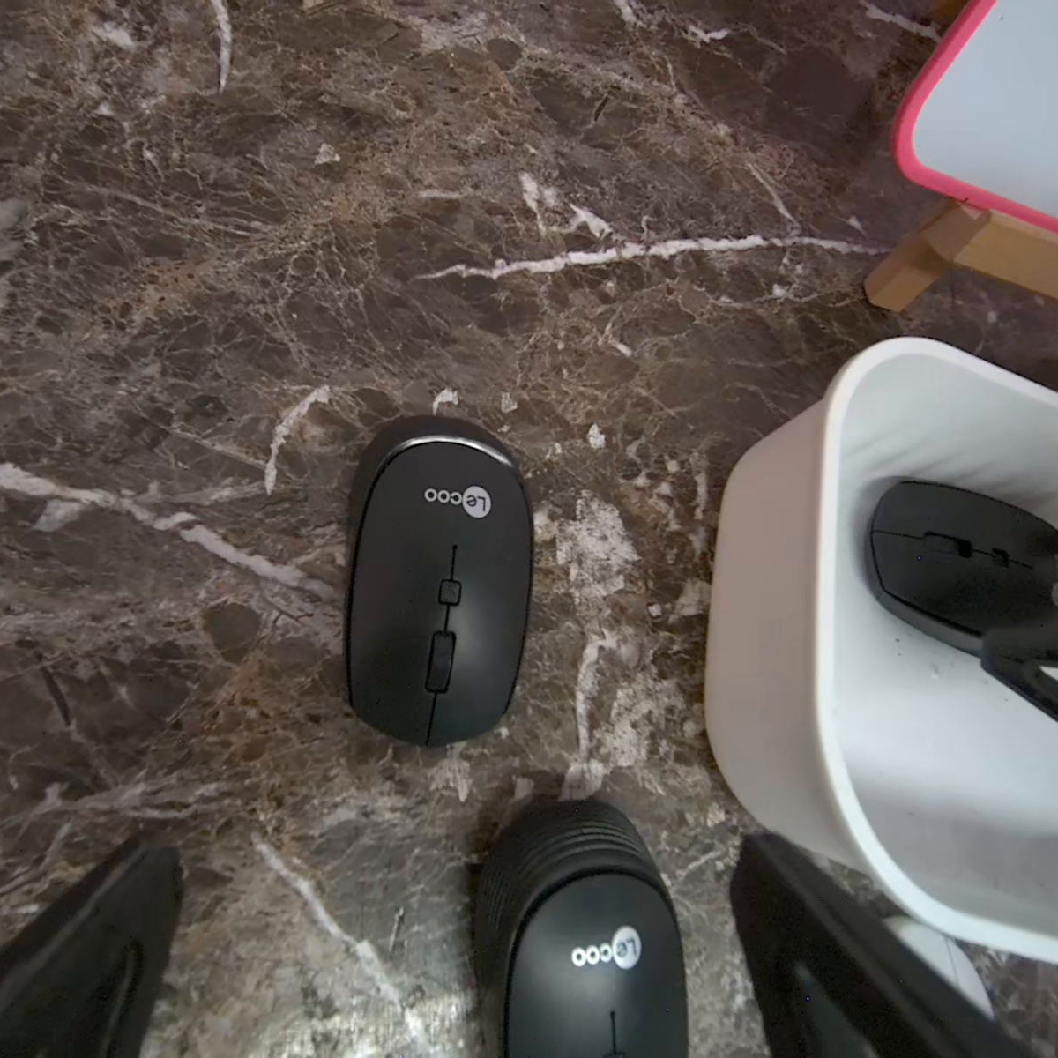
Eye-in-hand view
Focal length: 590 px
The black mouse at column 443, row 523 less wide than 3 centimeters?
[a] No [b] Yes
a
